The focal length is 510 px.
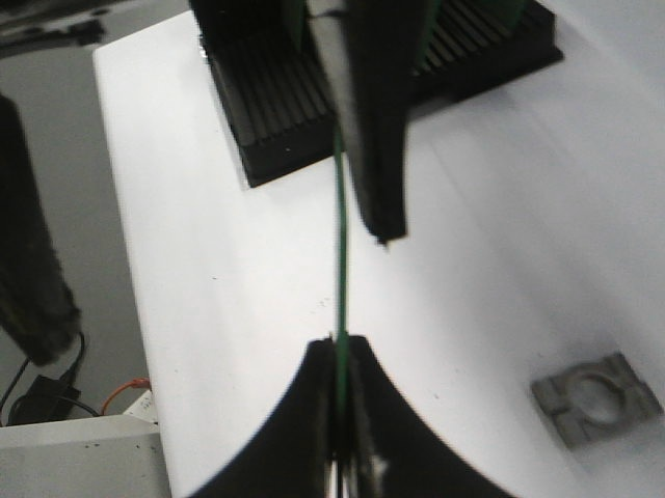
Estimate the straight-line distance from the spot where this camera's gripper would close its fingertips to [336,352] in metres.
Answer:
0.014

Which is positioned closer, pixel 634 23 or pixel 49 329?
pixel 49 329

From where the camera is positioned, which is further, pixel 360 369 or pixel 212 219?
pixel 212 219

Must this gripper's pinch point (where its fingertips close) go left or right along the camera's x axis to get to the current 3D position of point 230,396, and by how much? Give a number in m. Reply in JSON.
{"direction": "left", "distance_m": 0.065}

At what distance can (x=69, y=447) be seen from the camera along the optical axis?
0.644 m

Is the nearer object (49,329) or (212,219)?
(49,329)

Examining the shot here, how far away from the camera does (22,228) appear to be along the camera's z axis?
0.111m

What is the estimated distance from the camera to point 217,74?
0.443 meters

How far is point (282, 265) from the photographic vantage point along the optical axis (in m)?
0.364

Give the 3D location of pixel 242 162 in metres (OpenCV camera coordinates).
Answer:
(-0.069, -0.060, 0.408)

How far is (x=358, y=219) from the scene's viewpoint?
1.216ft

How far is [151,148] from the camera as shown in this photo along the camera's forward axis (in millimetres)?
447

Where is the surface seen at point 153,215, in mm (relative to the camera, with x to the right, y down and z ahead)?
(-140, -17, 409)

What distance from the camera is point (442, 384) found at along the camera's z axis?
30.3 centimetres

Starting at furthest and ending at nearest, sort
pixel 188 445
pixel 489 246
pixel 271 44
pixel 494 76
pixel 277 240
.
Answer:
pixel 271 44 → pixel 494 76 → pixel 277 240 → pixel 489 246 → pixel 188 445

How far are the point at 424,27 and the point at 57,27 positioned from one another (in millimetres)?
87

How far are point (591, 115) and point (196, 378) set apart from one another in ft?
1.098

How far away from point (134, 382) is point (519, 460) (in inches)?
37.01

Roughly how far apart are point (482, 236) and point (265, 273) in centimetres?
15.2

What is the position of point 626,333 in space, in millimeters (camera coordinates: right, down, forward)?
(171, 56, 298)

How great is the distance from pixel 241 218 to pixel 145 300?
91 mm

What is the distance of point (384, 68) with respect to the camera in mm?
105

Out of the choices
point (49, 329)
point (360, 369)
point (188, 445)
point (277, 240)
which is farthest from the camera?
point (277, 240)

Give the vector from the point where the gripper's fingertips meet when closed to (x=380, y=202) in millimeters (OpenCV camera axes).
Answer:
(9, -40, 3)

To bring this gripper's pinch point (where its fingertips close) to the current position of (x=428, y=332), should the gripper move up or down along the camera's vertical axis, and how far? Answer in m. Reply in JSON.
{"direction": "down", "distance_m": 0.028}

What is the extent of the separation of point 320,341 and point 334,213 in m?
0.271

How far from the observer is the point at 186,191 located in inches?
16.35
